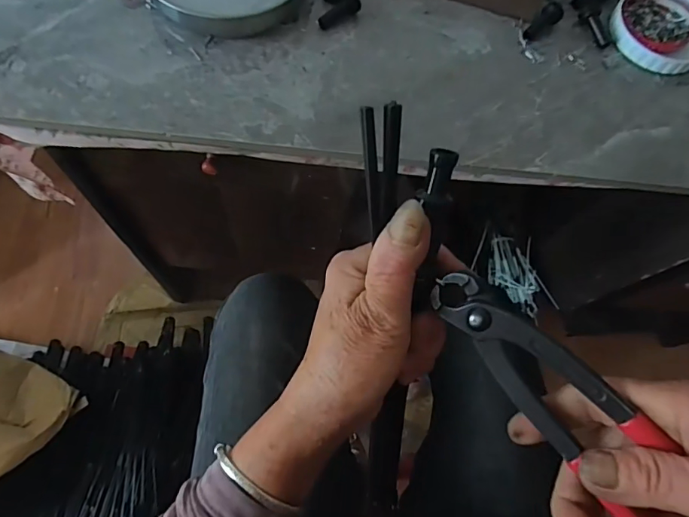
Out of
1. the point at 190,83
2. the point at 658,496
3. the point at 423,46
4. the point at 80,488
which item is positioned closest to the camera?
the point at 658,496

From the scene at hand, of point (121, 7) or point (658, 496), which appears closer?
point (658, 496)

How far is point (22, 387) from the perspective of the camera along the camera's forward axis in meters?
0.867

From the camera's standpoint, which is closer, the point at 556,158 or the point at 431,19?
the point at 556,158

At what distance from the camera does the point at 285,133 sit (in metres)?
0.368

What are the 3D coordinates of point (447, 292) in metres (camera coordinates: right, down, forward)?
(0.052, 0.017, 0.240)

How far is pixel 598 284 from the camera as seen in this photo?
3.053 feet

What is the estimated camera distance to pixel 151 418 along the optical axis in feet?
2.895

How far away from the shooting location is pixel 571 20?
449 millimetres

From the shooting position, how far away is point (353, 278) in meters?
0.244

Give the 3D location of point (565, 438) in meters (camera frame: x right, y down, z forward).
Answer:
(0.103, 0.084, 0.224)

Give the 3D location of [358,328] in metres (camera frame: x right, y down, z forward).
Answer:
(0.007, 0.034, 0.231)

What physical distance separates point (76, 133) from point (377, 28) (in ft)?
0.860

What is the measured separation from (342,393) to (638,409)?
0.429 feet

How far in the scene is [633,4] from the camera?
17.57 inches

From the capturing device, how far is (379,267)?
0.745 ft

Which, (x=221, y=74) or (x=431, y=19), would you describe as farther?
(x=431, y=19)

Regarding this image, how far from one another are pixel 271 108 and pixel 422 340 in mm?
225

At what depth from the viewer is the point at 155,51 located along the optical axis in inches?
15.04

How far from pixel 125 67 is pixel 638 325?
127.9 cm

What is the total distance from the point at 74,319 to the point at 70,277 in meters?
0.108

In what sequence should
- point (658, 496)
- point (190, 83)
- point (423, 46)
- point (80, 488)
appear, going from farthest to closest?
point (80, 488), point (423, 46), point (190, 83), point (658, 496)

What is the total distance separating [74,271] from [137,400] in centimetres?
41.5
